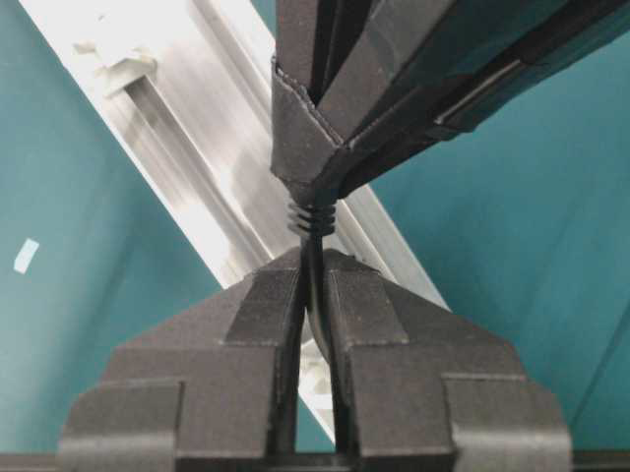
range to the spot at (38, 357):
23.1 centimetres
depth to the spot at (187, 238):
23.4 centimetres
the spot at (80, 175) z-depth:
22.7 centimetres
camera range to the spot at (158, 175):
21.1 centimetres
